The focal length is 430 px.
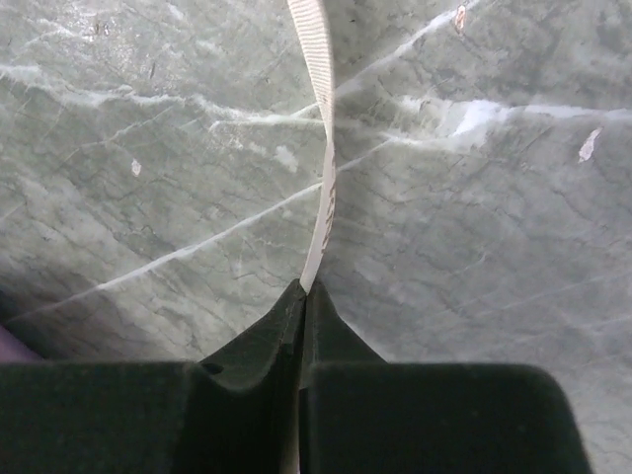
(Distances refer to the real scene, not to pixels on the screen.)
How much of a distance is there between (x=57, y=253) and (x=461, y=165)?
0.518 feet

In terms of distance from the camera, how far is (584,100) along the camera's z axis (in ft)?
0.35

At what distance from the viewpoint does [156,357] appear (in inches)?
7.43

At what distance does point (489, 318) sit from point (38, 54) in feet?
0.56

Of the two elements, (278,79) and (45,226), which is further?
(45,226)

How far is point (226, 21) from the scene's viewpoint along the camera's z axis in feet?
0.39

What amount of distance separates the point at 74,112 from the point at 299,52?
81mm

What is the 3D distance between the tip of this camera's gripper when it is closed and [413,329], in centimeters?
4.0

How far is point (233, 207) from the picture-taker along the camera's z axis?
146 millimetres

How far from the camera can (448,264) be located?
13.7 centimetres

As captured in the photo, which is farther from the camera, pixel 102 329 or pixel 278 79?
pixel 102 329

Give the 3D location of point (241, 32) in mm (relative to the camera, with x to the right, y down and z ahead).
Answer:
(-21, -58, 120)

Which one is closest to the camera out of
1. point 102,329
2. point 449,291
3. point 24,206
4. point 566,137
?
point 566,137

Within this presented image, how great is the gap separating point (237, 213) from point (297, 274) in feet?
0.10

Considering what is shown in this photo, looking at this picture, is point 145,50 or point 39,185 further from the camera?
point 39,185

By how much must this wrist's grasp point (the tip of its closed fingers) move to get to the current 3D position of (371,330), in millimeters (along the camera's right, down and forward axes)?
(23, 16, 6)

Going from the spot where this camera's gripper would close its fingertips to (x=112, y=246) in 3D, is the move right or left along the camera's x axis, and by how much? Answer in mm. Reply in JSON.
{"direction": "left", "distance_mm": 76}

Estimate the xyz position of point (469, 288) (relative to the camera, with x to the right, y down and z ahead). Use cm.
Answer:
(5.0, 1.7, 13.9)

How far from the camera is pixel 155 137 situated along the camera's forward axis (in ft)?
0.46

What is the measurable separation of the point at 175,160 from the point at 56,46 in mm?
50

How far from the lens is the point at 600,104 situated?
0.11 metres

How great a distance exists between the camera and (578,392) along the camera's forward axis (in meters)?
0.15

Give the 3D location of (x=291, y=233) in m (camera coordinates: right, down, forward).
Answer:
(-0.008, -0.001, 0.145)

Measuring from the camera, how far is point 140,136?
0.466 feet

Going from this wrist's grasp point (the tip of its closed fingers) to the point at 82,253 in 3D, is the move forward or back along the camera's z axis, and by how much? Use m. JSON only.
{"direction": "forward", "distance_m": 0.021}

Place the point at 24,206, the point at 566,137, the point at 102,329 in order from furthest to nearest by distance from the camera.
the point at 102,329 > the point at 24,206 > the point at 566,137
